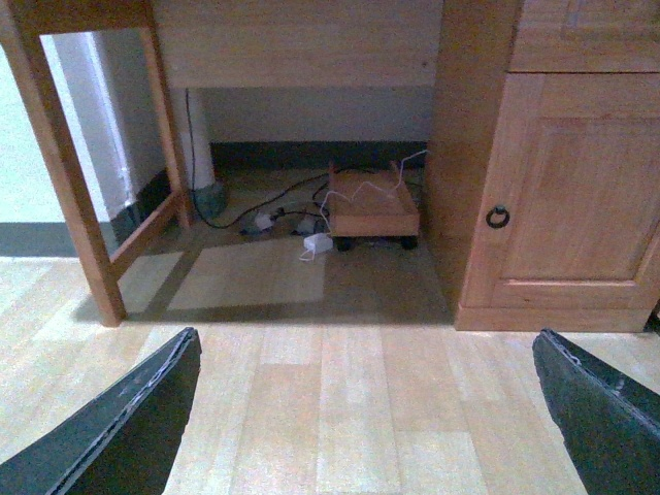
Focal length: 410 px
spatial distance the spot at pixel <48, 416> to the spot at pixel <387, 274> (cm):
77.4
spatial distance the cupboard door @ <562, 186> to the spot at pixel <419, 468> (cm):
54.9
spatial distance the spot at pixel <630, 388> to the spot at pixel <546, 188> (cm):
76.2
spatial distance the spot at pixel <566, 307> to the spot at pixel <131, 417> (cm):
98.0
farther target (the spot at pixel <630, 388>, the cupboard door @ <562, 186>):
cupboard door @ <562, 186>
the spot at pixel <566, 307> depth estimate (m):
0.880
